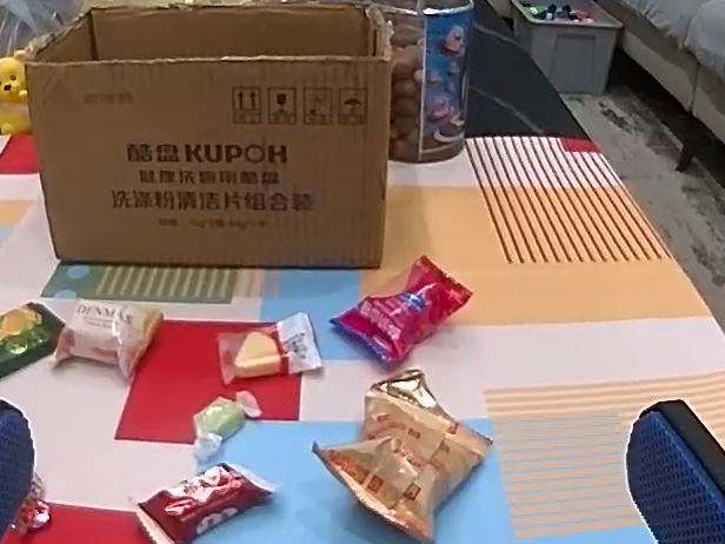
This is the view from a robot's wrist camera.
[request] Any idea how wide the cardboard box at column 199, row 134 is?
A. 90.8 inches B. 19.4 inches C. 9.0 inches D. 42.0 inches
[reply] C. 9.0 inches
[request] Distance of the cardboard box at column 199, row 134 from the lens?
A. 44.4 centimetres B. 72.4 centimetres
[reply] A. 44.4 centimetres
